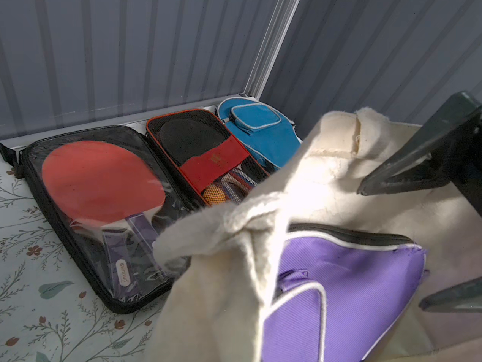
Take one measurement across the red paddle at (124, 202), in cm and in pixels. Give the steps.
Physical span ≈ 13.0 cm
Edges: (80, 231), (159, 181)
Apparent span = √((159 - 80)² + (231 - 181)²) = 93 px
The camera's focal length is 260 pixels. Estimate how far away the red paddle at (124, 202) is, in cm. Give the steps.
Distance = focal length × physical span / apparent span = 260 × 13.0 / 93 = 36.3 cm
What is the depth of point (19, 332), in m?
0.260
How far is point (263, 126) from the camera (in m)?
0.595
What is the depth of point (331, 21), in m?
0.609
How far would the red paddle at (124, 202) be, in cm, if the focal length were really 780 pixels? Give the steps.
Distance = focal length × physical span / apparent span = 780 × 13.0 / 93 = 109.0 cm
